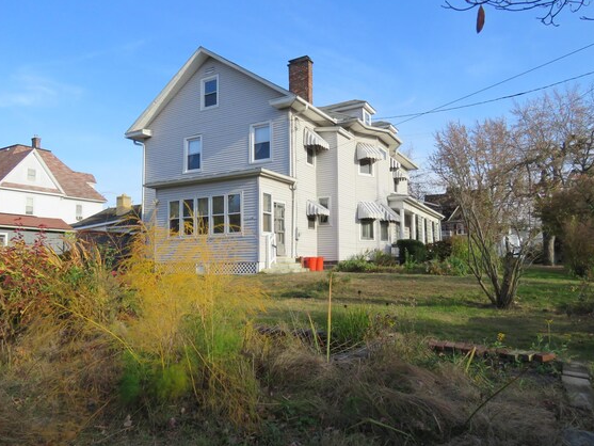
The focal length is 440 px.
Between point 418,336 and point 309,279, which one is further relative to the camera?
point 309,279

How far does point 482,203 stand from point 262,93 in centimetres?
1433

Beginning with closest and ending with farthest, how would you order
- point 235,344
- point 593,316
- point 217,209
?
point 235,344 < point 593,316 < point 217,209

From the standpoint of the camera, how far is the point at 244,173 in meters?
16.0

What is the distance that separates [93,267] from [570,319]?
6.80 m

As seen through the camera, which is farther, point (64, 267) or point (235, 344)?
point (64, 267)

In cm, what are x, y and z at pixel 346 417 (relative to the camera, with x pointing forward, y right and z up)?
(293, 32, -129)

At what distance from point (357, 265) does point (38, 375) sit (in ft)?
43.6

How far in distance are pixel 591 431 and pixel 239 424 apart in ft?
7.18

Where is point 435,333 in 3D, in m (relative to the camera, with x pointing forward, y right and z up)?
(5.48, 1.72, -1.37)

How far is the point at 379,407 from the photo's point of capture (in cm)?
289

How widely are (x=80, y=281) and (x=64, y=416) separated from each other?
178 centimetres

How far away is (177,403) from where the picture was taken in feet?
10.6

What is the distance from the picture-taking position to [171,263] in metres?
4.10

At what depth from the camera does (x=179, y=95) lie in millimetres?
21191

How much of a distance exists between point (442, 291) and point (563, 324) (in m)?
2.97

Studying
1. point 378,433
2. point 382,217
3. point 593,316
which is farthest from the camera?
point 382,217

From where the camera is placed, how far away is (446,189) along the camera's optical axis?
3151cm

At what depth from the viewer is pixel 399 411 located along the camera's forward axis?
9.33ft

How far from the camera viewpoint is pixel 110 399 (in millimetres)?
3299

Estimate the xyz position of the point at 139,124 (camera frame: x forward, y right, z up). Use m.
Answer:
(21.72, -7.72, 4.83)

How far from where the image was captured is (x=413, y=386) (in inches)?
120

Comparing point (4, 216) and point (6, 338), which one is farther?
point (4, 216)
